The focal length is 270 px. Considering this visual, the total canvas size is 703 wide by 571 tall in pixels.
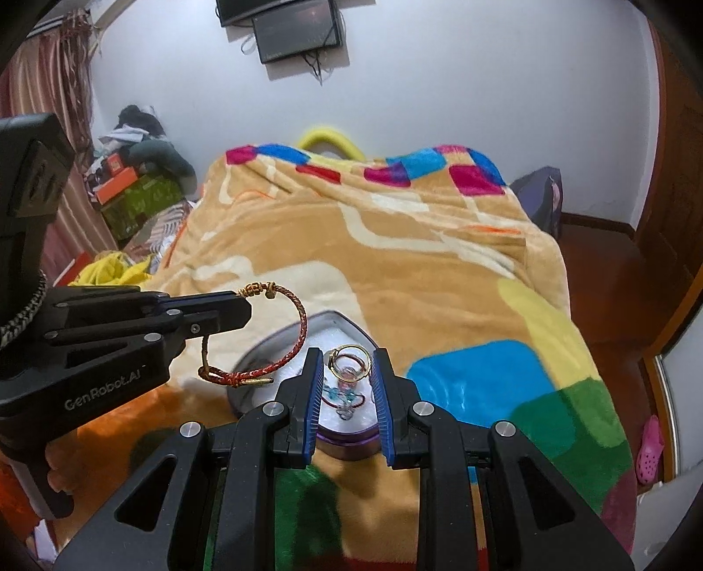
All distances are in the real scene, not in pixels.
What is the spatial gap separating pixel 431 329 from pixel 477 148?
128.4cm

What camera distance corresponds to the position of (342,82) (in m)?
0.990

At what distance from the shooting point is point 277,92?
106.3 cm

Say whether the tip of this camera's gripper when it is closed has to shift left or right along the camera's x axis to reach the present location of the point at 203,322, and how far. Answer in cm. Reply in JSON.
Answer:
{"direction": "left", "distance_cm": 6.7}

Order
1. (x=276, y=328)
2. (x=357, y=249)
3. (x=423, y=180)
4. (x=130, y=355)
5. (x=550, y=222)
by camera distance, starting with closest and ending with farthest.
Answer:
(x=130, y=355), (x=276, y=328), (x=357, y=249), (x=423, y=180), (x=550, y=222)

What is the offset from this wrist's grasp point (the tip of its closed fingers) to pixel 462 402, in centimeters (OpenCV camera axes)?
(7.4, 3.4, 2.1)

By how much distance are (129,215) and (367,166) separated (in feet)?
4.669

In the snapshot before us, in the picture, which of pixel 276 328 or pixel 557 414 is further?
pixel 276 328

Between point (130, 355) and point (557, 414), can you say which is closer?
point (130, 355)

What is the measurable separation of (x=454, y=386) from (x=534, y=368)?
65mm

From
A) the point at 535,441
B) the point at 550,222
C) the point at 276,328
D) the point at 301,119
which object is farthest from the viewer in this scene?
the point at 301,119

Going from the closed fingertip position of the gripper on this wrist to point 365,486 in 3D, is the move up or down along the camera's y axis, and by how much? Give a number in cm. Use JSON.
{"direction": "down", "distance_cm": 6.8}

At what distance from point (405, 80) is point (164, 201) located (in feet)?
4.972

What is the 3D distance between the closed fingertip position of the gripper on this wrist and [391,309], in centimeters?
10.0

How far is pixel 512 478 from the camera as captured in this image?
4.4 centimetres

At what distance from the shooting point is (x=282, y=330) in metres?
0.183

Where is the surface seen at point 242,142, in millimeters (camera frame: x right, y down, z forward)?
(-555, -823, 1280)

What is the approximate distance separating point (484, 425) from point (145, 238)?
4.156ft

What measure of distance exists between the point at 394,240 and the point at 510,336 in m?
0.155

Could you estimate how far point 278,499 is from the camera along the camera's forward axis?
0.381 ft

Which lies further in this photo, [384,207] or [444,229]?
[384,207]

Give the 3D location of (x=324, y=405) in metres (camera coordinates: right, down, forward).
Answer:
(-0.010, 0.063, 0.141)

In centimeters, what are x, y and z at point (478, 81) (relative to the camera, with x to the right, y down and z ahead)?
(61.5, -94.8, 83.8)

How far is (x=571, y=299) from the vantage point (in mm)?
837

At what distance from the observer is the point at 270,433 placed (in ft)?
0.229

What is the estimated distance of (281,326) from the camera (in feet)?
0.751

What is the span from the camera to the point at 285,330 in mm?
184
